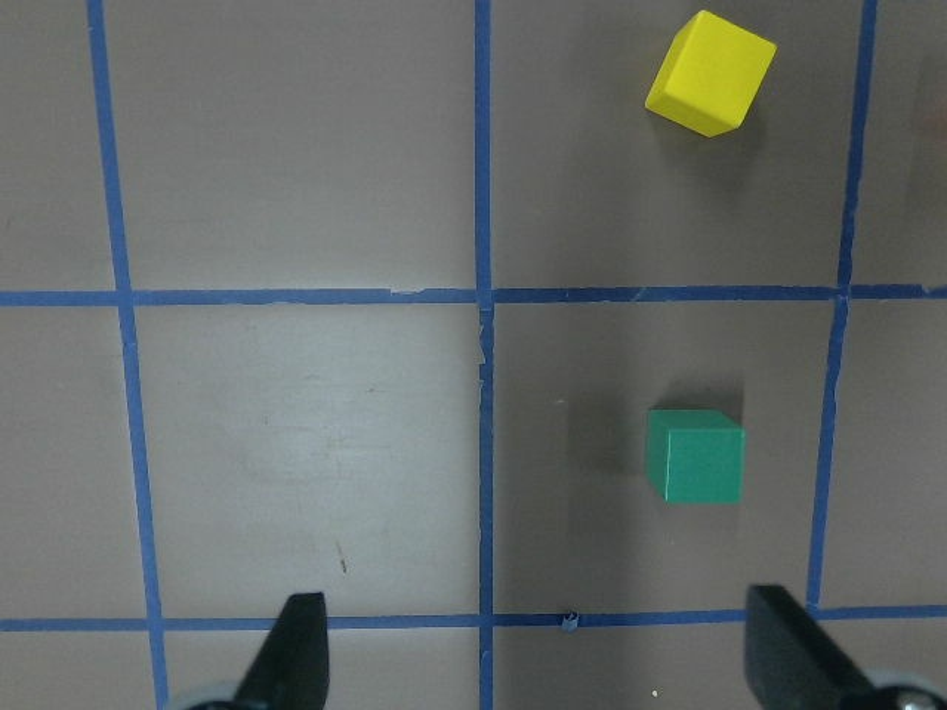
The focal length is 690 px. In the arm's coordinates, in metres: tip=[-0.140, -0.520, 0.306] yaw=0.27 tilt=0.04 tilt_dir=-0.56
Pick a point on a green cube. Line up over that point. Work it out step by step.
Green cube: pixel (696, 456)
Spot straight below the gripper: (488, 378)
Error right in the picture ≈ 0.128 m
Error up in the picture ≈ -0.045 m
Picture right, in the arm's axes = (cos(yaw), sin(yaw)) = (cos(0.27), sin(0.27)) = (0.964, 0.267)
Picture up, in the arm's axes = (-sin(yaw), cos(yaw)) = (-0.267, 0.964)
Move = error right × picture right + error up × picture up = 0.128 × (0.964, 0.267) + (-0.045) × (-0.267, 0.964) = (0.135, -0.009) m
Goal = tip + move = (-0.140, -0.520) + (0.135, -0.009) = (-0.005, -0.529) m
Length of the move = √(0.135² + (-0.009)²) = 0.135 m
Lined up already (within 0.02 m)? 0.135 ≥ 0.02, so no
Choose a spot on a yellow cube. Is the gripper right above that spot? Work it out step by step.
Yellow cube: pixel (712, 74)
Spot straight below the gripper: (488, 378)
Error right in the picture ≈ 0.129 m
Error up in the picture ≈ 0.181 m
Picture right, in the arm's axes = (cos(yaw), sin(yaw)) = (cos(0.27), sin(0.27)) = (0.964, 0.267)
Picture up, in the arm's axes = (-sin(yaw), cos(yaw)) = (-0.267, 0.964)
Move = error right × picture right + error up × picture up = 0.129 × (0.964, 0.267) + 0.181 × (-0.267, 0.964) = (0.076, 0.209) m
Goal = tip + move = (-0.140, -0.520) + (0.076, 0.209) = (-0.064, -0.311) m
Length of the move = √(0.076² + 0.209²) = 0.222 m
Lined up (within 0.02 m)? 0.222 ≥ 0.02, so no
